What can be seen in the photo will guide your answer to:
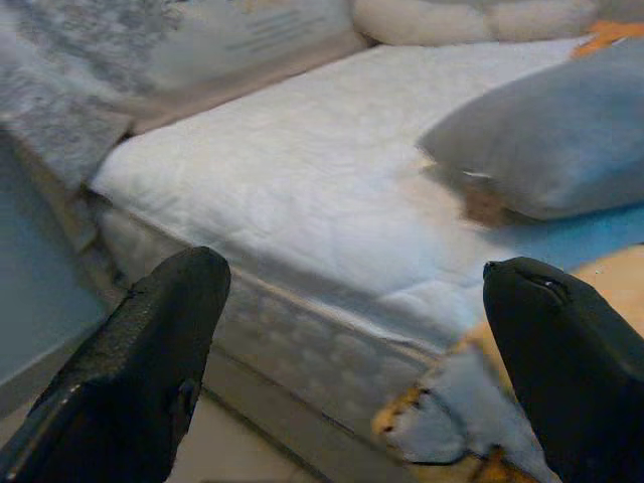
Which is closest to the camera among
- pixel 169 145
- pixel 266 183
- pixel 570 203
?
pixel 570 203

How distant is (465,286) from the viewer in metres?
0.436

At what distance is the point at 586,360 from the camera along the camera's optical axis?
0.067 meters

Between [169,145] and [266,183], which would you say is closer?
[266,183]

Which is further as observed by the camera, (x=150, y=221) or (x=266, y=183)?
(x=150, y=221)

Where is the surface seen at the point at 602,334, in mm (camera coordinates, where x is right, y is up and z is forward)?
(44, -15, 66)

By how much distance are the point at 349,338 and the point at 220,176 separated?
0.380 m

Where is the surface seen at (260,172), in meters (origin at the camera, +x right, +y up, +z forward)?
(-0.113, 0.118, 0.715)

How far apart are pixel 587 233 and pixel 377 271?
22.5cm

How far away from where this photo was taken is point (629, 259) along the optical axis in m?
0.373

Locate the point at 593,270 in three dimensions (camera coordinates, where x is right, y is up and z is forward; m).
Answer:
(0.247, -0.027, 0.380)

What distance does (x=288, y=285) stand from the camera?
0.586 metres

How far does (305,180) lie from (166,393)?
606 mm

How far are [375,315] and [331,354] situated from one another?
0.117 m

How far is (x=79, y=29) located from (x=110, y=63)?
83mm

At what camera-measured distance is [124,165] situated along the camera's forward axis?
0.869 meters

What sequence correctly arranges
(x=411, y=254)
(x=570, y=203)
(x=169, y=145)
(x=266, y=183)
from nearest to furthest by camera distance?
(x=570, y=203) → (x=411, y=254) → (x=266, y=183) → (x=169, y=145)

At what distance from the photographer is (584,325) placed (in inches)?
2.68

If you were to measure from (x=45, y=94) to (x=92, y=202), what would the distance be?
236mm

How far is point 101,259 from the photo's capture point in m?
1.052

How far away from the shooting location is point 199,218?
69.2 cm

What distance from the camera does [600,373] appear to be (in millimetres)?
64
